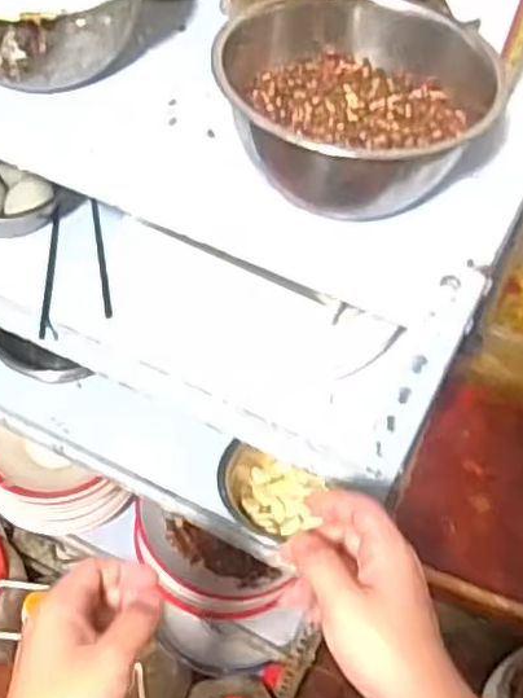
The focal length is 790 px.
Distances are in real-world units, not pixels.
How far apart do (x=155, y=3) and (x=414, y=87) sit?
9.10 inches

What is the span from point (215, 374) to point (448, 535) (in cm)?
26.3

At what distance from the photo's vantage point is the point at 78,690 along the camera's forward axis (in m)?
0.421

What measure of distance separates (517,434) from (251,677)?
0.662 metres

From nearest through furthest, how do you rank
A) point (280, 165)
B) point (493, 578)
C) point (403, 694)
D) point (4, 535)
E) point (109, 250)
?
point (403, 694)
point (280, 165)
point (493, 578)
point (109, 250)
point (4, 535)

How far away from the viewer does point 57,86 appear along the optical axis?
55.8cm

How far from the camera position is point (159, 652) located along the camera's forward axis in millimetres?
1210

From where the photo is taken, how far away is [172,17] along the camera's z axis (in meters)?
0.644

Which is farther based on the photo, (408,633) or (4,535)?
(4,535)

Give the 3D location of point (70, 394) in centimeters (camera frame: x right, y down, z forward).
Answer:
(-23.8, 5.7, 97.6)

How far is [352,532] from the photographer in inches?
19.52

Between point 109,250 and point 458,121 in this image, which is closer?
point 458,121

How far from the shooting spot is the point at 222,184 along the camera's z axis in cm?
56.7

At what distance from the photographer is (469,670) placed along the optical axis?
1.281 m

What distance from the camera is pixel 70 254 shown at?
793mm

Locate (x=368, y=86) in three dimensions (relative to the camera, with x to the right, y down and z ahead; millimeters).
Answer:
(71, -174, 553)

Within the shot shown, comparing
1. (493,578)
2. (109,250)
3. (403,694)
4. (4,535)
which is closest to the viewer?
(403,694)

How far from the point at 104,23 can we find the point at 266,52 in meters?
0.116

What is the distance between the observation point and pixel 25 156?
600 millimetres

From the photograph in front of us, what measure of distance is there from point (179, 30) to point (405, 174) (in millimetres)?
253

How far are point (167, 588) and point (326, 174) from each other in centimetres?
70.2

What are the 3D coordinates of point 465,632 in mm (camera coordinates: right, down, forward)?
(335, 466, 1285)

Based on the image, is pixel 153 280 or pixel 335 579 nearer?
pixel 335 579
